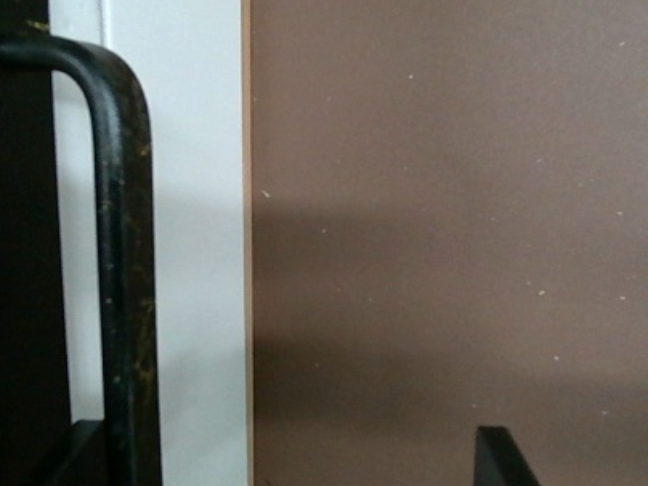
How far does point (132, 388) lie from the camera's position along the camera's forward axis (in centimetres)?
13.4

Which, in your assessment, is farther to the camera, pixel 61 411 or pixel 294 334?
pixel 294 334

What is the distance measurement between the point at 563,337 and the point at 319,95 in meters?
0.151

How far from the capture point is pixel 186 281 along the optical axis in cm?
23.6

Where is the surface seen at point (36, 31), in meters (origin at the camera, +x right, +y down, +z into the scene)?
(-0.066, -0.048, 0.141)

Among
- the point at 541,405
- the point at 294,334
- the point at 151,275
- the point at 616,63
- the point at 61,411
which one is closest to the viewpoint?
the point at 151,275

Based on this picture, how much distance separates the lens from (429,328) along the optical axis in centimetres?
28.3

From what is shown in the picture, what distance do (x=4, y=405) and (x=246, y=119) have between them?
174 mm

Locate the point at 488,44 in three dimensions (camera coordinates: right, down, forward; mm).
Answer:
(69, -83, 256)

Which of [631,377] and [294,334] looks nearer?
[631,377]

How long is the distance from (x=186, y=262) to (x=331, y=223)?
77 millimetres

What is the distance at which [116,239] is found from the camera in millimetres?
126

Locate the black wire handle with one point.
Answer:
(127, 318)

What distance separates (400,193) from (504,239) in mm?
49

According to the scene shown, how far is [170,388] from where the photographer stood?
227mm

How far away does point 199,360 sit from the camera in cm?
24.9

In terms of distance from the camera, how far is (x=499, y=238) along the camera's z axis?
268 mm

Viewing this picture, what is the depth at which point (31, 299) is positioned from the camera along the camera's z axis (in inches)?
5.70
